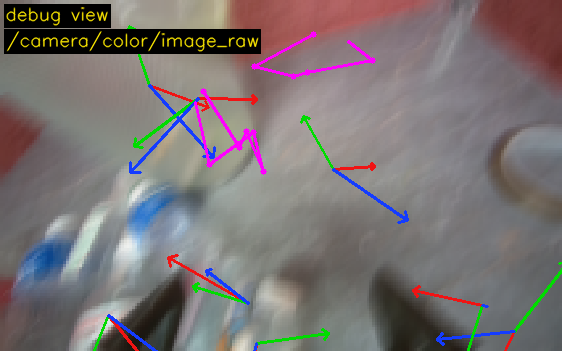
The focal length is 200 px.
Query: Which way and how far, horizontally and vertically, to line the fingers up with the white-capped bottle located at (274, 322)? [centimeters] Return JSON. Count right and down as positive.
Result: {"right_cm": -0.2, "down_cm": 9.5}
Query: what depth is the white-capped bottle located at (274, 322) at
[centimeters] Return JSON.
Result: {"answer_cm": 16.7}
